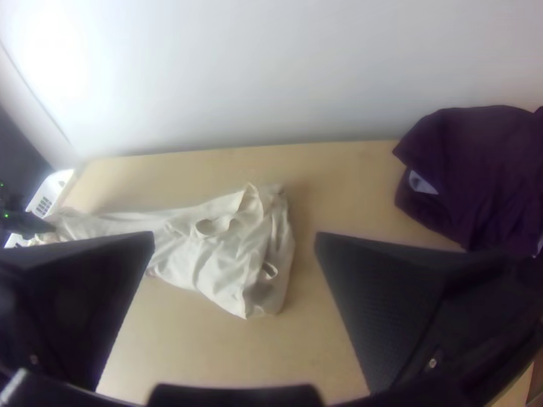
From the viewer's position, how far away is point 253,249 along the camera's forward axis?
392 mm

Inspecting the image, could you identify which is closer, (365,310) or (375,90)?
(365,310)

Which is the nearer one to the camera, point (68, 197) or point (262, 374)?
point (262, 374)

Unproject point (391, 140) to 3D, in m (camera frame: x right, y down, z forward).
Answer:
(0.249, -0.120, 0.477)

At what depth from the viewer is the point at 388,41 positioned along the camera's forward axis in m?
0.410

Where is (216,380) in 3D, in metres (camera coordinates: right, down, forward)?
(-0.067, 0.256, 0.299)

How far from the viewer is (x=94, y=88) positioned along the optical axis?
66.2 cm

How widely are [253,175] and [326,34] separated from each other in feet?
1.089

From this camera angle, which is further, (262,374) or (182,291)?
(182,291)

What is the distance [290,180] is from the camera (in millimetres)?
490

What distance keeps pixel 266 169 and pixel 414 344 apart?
1.590 feet

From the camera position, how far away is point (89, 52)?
1.769ft

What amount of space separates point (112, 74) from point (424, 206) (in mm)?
853

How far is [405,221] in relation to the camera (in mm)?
375

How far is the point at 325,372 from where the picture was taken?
280 mm

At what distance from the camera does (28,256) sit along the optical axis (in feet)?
0.138

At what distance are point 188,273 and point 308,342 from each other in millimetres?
218

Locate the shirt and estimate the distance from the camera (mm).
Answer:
(214, 256), 381 mm
